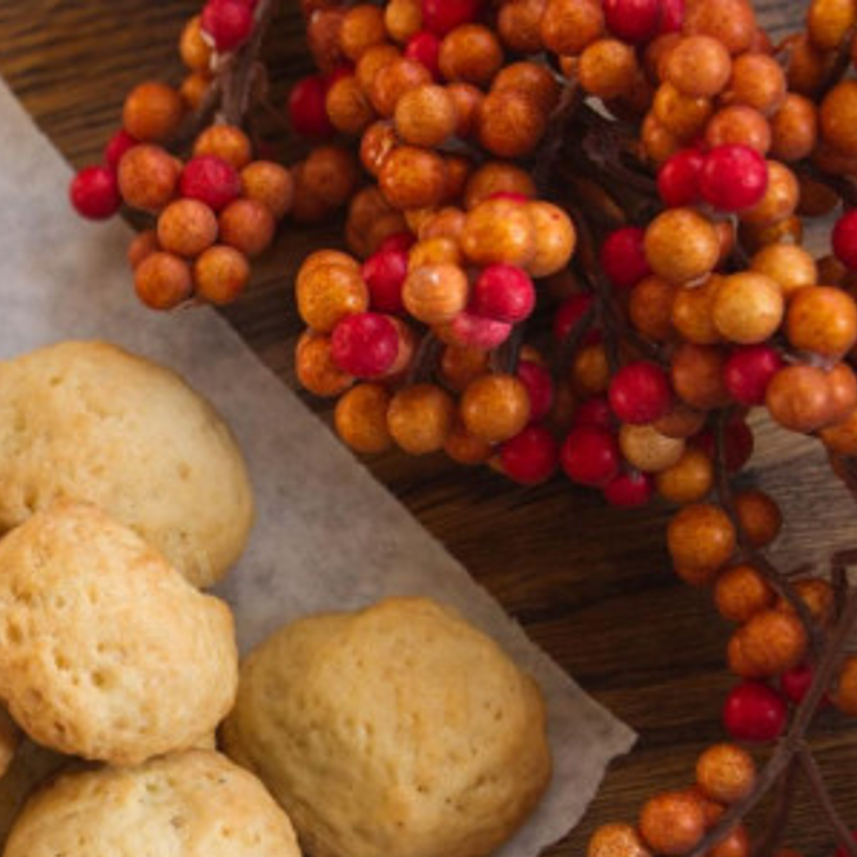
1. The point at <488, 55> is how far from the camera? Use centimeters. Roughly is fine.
approx. 46 cm
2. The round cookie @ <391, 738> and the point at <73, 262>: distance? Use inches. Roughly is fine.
approx. 4 in
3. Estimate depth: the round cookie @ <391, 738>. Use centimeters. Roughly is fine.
approx. 48 cm
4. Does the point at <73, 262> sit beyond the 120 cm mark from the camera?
no
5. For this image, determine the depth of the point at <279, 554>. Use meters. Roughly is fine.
approx. 0.52 m
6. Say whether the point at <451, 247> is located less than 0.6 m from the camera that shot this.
yes
